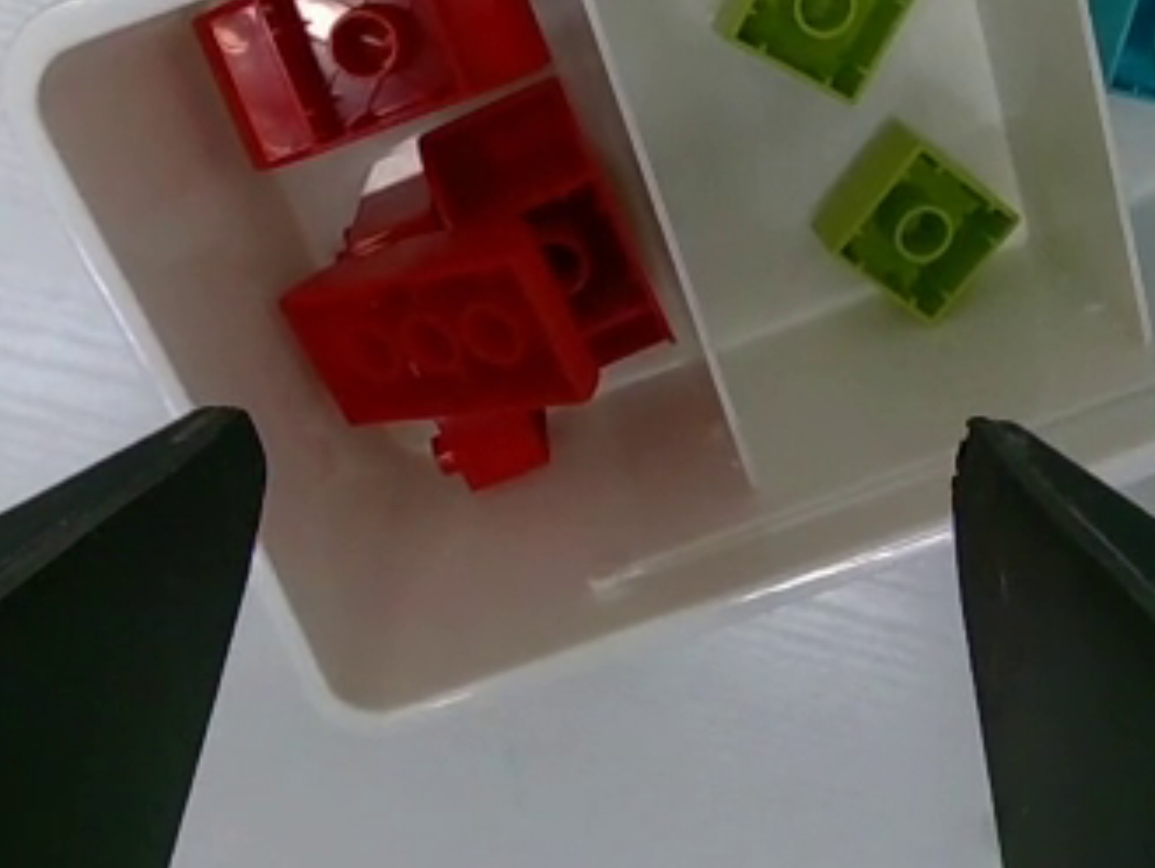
- With the gripper camera view in mind, would the lime green brick located at (908,218) be narrower than 1.5 centimetres?
(a) No
(b) Yes
- (a)
- what sideways direction should the lime green brick located at (908,218) move in to be centred in the image horizontally?
(a) right
(b) left
- (b)
